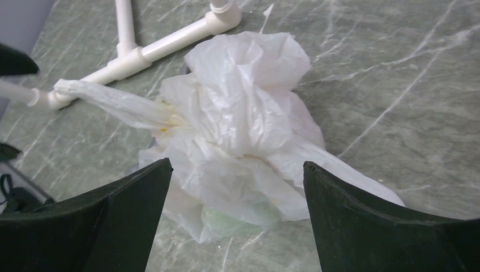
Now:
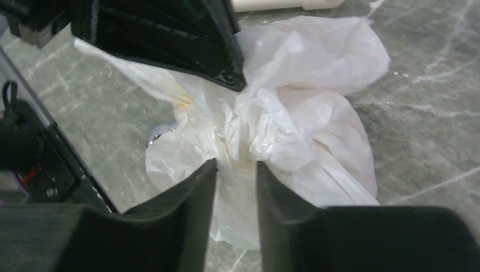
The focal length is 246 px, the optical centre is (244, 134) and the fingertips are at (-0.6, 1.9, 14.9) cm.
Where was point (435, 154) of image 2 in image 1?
[350, 112]
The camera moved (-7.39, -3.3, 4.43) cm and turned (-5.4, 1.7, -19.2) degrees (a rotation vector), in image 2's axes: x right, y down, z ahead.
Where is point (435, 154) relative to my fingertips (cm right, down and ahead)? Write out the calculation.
Same point in image 1: (350, 112)
Lens distortion: small
With the camera's turn undone = (350, 112) rotated by (5.4, -1.7, 19.2) degrees = (347, 124)
Parallax in x = 347 − 435 = -88 px
Pixels from centre = 347 − 244 = 103 px
Depth = (focal length × move right − pixels from centre × move ahead) / parallax = (246 × (-7.39) − 103 × 4.43) / (-88) = (-1817.94 − 456.29) / (-88) = -2274.23 / (-88) = 25.8 cm
Right of the camera ≈ 20.3 cm
Down from the camera ≈ 2.1 cm
From the fingertips = (right, down, depth) − fingertips = (20.3, 2.1, 25.8) − (-0.6, 1.9, 14.9) = (20.9, 0.2, 10.9) cm
Between the fingers? no
